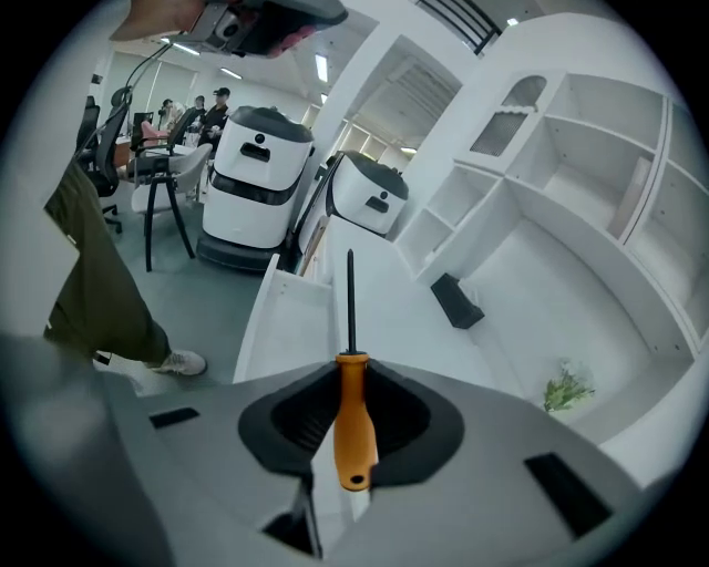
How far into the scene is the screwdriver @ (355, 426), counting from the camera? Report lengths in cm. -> about 9.6 centimeters
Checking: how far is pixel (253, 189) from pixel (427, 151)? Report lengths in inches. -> about 56.8 inches
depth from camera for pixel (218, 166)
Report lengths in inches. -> about 26.4 inches
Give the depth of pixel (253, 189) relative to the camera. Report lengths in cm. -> about 80.3 centimeters
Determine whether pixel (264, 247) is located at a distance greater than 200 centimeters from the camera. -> no
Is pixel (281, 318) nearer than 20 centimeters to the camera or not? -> no
